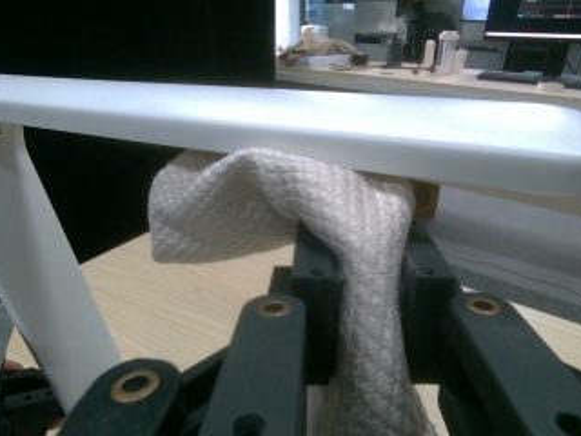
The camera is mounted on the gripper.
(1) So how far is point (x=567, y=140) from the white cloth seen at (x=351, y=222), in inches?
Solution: 1.8 inches
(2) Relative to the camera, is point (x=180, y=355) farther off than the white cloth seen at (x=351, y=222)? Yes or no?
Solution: Yes
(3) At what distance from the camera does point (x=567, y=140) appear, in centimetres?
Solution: 7.2 centimetres
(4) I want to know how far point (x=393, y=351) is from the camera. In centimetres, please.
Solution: 7.5 centimetres
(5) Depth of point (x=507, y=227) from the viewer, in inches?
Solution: 77.7 inches
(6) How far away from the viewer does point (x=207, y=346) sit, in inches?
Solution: 17.8 inches
